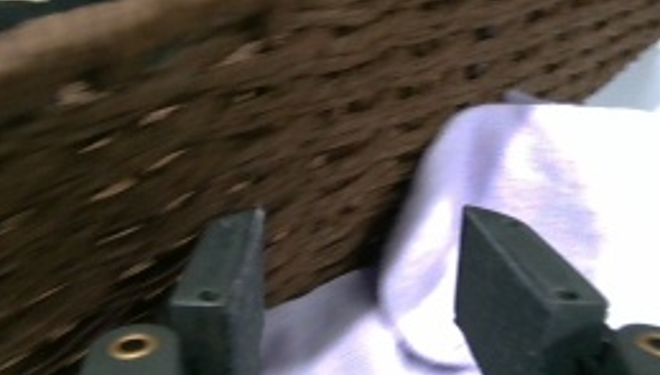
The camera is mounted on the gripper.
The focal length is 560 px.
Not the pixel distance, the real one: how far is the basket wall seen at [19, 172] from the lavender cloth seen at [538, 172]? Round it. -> 15 centimeters
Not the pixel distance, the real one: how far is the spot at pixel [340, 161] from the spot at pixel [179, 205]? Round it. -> 4 centimeters
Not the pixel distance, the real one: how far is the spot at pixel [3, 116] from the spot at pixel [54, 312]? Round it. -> 4 centimeters
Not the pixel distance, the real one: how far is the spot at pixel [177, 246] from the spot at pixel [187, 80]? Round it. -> 4 centimeters
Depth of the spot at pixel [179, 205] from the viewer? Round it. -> 10 centimeters.
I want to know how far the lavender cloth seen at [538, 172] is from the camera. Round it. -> Approximately 18 centimeters.
